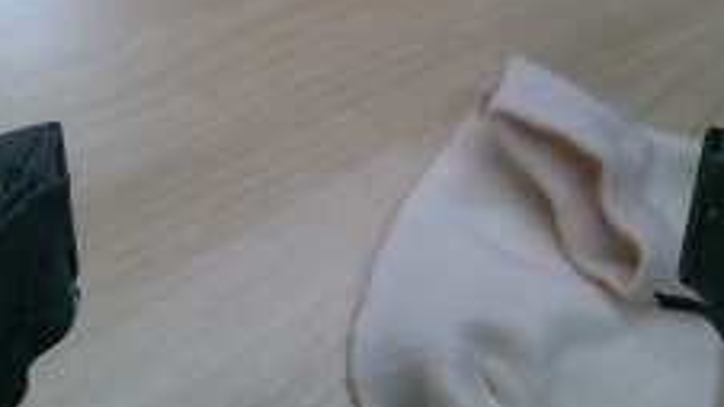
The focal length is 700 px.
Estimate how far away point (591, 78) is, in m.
0.233
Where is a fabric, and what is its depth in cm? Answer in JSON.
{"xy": [536, 382], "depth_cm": 14.9}
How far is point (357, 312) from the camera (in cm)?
15.9
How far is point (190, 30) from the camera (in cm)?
21.7
